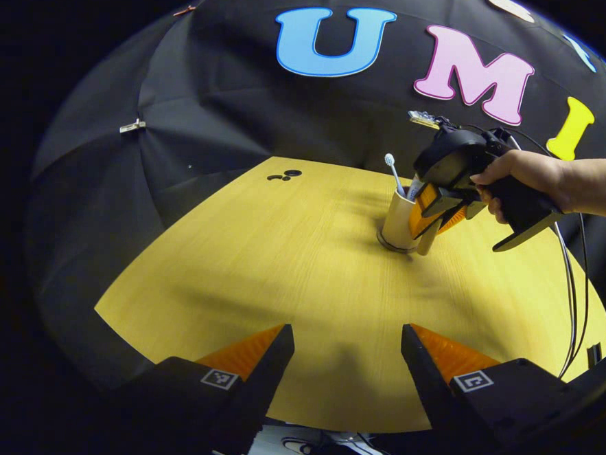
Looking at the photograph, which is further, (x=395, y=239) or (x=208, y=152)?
(x=208, y=152)

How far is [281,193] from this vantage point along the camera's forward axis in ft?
1.753

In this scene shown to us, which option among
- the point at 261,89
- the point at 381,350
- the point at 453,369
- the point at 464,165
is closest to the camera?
the point at 453,369

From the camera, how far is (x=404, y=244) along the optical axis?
1.158 feet

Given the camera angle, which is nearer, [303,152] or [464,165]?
[464,165]

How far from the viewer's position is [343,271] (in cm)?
32.9

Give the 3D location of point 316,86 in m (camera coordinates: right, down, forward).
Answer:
(0.012, -0.435, 0.488)

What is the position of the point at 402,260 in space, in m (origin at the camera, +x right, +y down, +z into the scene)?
(0.169, 0.065, 0.345)

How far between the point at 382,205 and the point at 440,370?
1.556 ft

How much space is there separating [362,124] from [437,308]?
0.560 meters

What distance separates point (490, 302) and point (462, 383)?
0.309m

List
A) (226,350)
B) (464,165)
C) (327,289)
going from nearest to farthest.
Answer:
(226,350) → (464,165) → (327,289)

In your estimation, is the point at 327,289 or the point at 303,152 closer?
the point at 327,289

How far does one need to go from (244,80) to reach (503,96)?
29.47 inches

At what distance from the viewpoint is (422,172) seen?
0.693 ft

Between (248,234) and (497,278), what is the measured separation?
0.481 meters

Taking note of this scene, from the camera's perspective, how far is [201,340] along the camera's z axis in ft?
0.734

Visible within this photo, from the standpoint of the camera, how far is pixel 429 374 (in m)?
0.071

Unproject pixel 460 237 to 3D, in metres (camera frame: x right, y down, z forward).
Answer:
(0.342, 0.024, 0.389)

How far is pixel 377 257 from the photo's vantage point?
354 millimetres

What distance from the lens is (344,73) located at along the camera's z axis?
17.23 inches

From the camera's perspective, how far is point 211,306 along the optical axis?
0.268m

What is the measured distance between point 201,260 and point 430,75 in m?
0.706
